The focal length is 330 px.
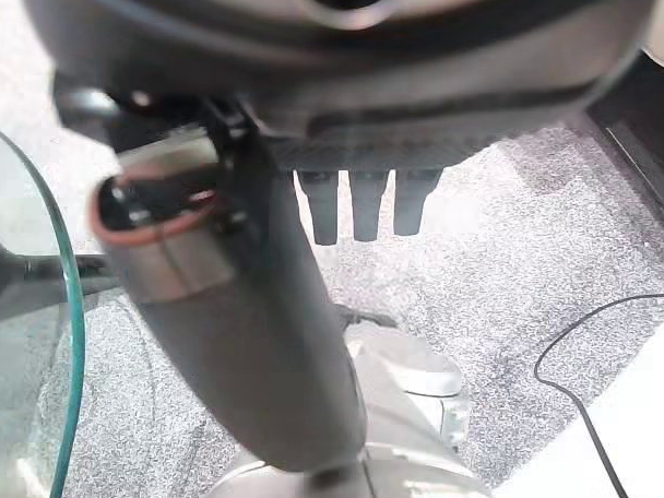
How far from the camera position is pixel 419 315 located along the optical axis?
57.0 cm

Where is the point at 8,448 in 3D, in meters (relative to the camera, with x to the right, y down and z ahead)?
(-0.585, 0.360, 0.575)

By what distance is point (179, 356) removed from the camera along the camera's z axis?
0.199 ft

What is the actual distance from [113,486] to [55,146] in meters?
0.67

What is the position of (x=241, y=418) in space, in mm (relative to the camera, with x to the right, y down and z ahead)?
(-19, 37, 69)

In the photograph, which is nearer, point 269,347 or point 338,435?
point 269,347

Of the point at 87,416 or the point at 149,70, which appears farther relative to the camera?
the point at 87,416

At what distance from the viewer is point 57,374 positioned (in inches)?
23.29

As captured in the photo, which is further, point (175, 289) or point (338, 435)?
point (338, 435)

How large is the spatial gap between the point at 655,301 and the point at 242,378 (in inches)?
30.14

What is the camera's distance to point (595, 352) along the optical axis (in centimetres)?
54.9

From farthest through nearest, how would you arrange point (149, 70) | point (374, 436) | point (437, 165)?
point (374, 436), point (437, 165), point (149, 70)

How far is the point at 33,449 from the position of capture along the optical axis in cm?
57.3

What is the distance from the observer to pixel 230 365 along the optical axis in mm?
60

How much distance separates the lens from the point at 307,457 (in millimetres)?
81

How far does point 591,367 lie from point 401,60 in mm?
700

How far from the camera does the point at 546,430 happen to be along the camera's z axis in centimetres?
53.5

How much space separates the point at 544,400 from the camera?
0.54 m

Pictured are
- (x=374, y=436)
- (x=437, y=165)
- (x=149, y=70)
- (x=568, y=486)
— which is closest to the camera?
(x=149, y=70)

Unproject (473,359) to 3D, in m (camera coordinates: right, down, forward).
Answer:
(0.243, 0.192, 0.554)

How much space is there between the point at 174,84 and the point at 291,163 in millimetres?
24

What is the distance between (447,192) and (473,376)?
325 millimetres

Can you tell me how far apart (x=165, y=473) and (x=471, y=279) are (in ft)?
2.06
